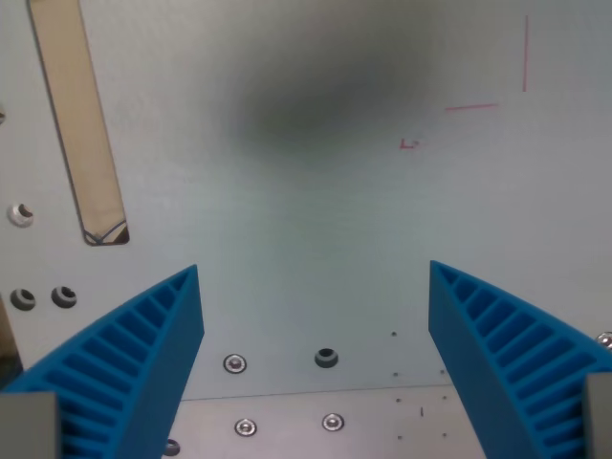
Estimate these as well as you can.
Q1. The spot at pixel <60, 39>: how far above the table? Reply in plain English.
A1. Its height is 0 millimetres.

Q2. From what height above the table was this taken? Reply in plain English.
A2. The camera is at 371 millimetres.

